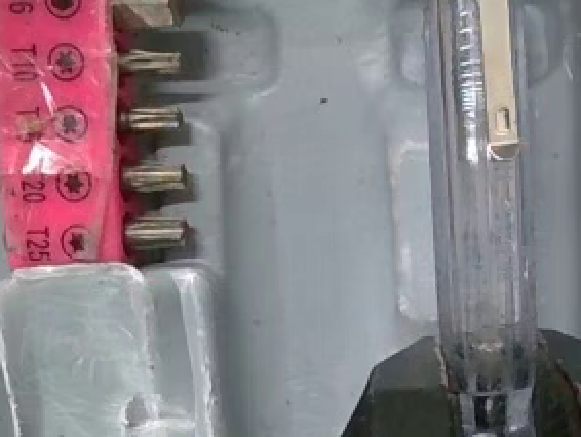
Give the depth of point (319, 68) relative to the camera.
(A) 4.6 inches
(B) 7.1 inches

A

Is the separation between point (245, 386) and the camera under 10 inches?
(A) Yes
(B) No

A

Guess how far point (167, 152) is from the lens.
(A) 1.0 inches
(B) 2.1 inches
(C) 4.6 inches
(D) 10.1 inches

C

